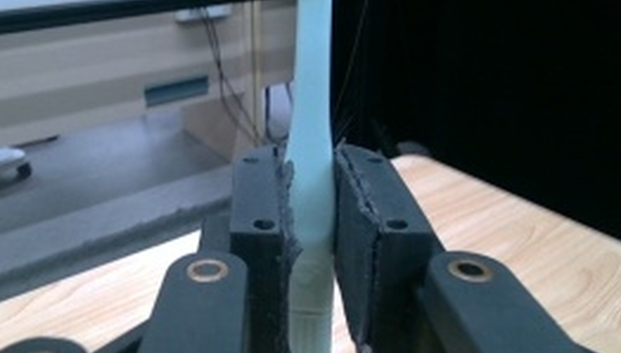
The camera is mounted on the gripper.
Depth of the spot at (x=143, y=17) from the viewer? 1.37m.
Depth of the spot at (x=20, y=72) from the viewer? 1.24m.
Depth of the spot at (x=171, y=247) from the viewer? 0.46m.
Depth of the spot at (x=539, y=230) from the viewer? 0.50m.
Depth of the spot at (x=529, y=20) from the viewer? 1.21m.
